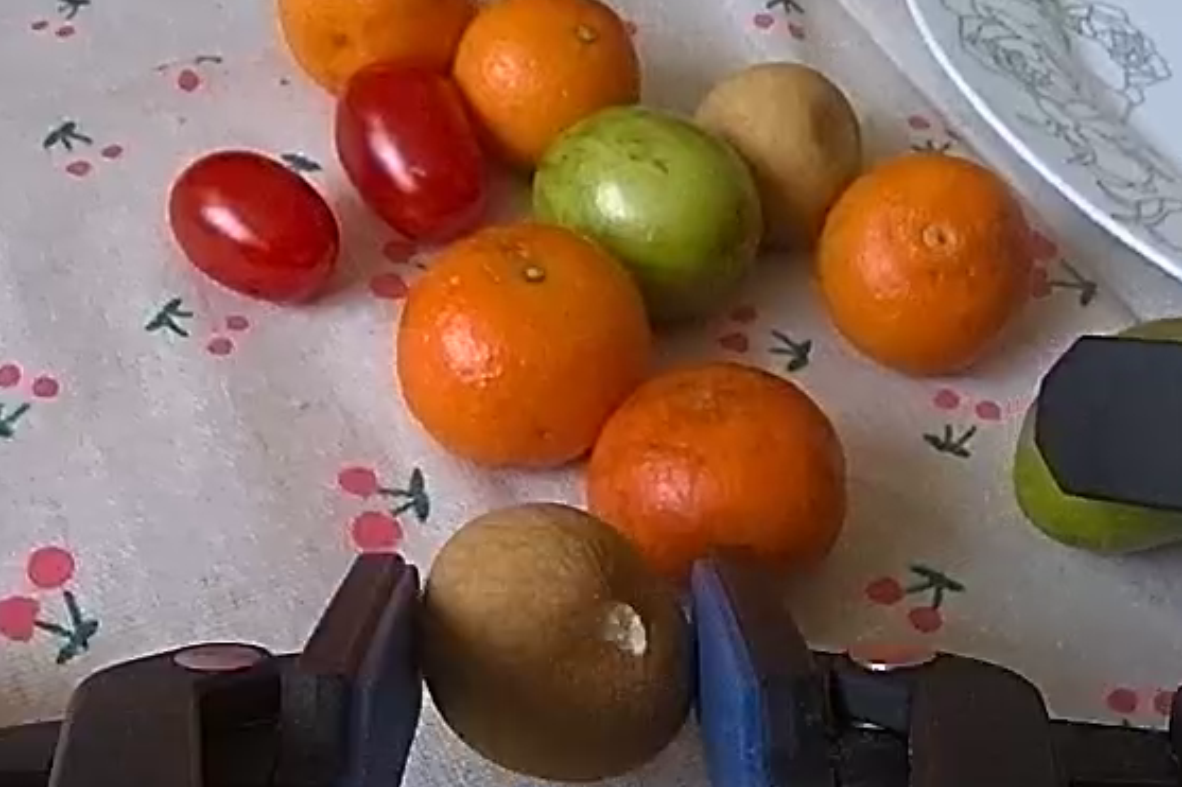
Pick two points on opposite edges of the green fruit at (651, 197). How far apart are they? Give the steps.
Physical span ≈ 3.2 cm
Edges: (572, 128), (745, 279)
Apparent span = √((745 − 572)² + (279 − 128)²) = 230 px
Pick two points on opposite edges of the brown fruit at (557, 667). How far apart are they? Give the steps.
Physical span ≈ 2.6 cm
Edges: (557, 505), (557, 783)
Apparent span = 783 − 505 = 278 px
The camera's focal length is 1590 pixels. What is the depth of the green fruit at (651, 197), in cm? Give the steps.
Depth = focal length × physical span ÷ apparent span = 1590 × 3.2 ÷ 230 = 22.1 cm
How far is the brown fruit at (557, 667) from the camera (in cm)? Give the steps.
Depth = focal length × physical span ÷ apparent span = 1590 × 2.6 ÷ 278 = 14.9 cm
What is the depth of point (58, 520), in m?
0.19
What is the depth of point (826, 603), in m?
0.20
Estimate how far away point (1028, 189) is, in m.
0.26
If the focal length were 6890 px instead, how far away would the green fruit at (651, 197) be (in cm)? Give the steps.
Depth = focal length × physical span ÷ apparent span = 6890 × 3.2 ÷ 230 = 95.9 cm
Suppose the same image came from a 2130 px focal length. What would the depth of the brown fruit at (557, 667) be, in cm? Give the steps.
Depth = focal length × physical span ÷ apparent span = 2130 × 2.6 ÷ 278 = 19.9 cm
